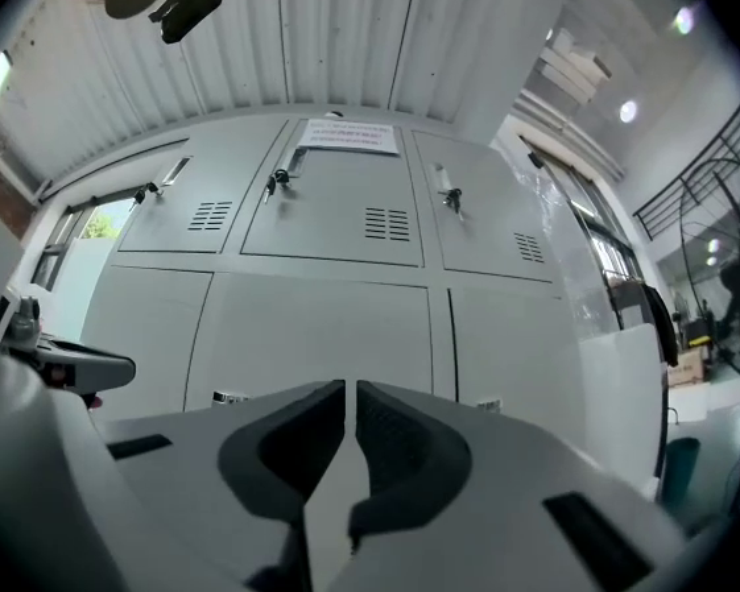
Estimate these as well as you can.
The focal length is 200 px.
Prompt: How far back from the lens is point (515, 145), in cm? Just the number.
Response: 153.8

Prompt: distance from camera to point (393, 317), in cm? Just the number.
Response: 24.0

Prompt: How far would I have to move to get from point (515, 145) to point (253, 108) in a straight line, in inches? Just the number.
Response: 97.0

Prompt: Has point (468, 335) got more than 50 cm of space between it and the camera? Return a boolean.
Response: False

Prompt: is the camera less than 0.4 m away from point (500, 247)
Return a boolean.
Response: True

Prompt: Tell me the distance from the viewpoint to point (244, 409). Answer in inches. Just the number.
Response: 2.5

